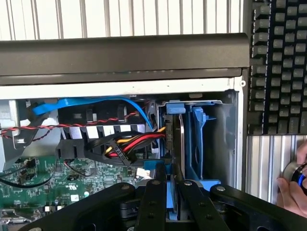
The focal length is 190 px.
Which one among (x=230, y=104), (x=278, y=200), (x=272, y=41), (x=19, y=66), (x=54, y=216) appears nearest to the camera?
(x=54, y=216)

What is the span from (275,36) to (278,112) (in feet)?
0.384

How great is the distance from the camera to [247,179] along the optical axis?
35.1cm

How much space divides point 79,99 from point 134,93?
51mm

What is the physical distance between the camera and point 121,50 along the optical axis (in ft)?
0.494

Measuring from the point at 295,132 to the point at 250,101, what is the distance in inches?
3.58

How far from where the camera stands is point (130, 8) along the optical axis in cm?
31.3

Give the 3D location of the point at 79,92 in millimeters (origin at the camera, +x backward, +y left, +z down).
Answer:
(-155, 61, -21)

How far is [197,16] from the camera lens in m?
0.316

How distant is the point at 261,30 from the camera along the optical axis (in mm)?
286

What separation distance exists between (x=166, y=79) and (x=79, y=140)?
0.143 metres

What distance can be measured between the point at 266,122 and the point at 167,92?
0.749ft

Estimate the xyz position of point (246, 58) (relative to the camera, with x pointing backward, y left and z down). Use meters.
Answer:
(-0.153, -0.076, -0.048)

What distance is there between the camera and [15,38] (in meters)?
0.314

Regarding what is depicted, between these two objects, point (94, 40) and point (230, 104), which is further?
point (230, 104)

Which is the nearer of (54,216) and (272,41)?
(54,216)

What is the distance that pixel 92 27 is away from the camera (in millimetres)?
315

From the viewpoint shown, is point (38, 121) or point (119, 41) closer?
point (119, 41)

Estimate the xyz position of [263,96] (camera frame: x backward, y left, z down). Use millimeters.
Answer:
(-293, -172, -32)

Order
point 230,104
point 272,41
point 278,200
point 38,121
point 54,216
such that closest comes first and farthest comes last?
point 54,216 → point 230,104 → point 38,121 → point 272,41 → point 278,200

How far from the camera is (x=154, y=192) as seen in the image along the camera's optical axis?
0.304 ft

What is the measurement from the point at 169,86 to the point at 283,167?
1.061 ft

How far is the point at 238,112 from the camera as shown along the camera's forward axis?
0.161 meters
